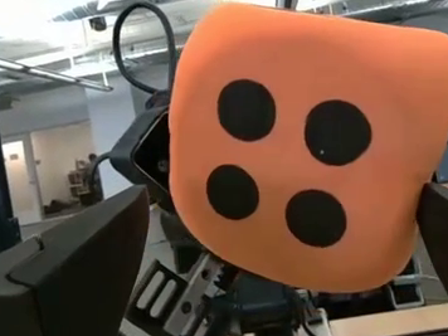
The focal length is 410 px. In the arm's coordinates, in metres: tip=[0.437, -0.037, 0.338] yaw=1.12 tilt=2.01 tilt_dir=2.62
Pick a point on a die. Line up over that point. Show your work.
Die: at (313, 101)
Going straight down, the gripper lands at: (281, 199)
Gap right in the picture ≈ 0.011 m
Gap up in the picture ≈ -0.008 m (measured in the arm's xy plane; from this camera angle, the point appears above the landing spot)
Picture right, in the arm's axes = (cos(yaw), sin(yaw)) = (cos(1.12), sin(1.12)) = (0.436, 0.900)
Picture up, in the arm's axes = (-sin(yaw), cos(yaw)) = (-0.900, 0.436)
Move = gap right · picture right + gap up · picture up = 0.011 · (0.436, 0.900) + (-0.008) · (-0.900, 0.436) = (0.012, 0.006) m
New position = tip + move = (0.437, -0.037) + (0.012, 0.006) = (0.449, -0.031) m
Distance to move = √(0.012² + 0.006²) = 0.013 m
Already lined up (within 0.02 m)? 0.013 < 0.02, so yes
